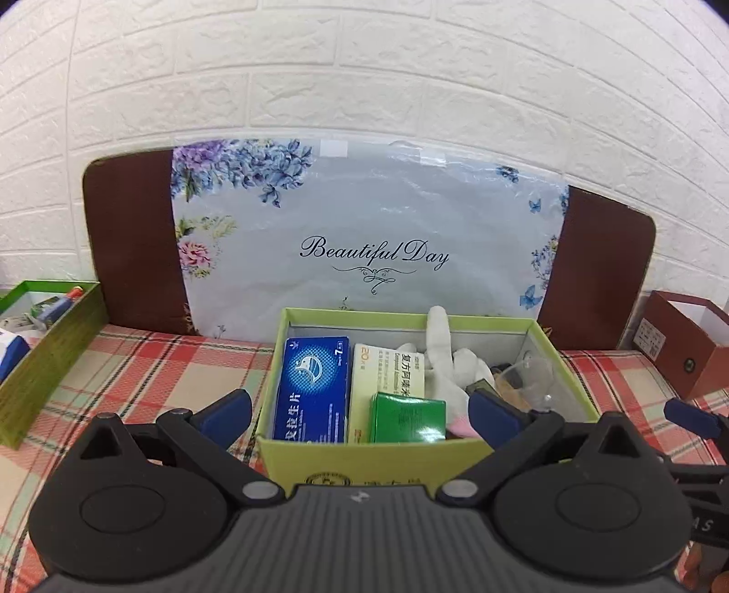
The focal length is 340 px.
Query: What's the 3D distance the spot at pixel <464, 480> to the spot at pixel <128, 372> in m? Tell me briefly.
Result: Roughly 0.416 meters in a straight line.
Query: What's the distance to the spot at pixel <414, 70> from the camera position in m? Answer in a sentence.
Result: Its depth is about 0.299 meters.
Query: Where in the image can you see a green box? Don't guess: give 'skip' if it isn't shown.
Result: <557, 365>
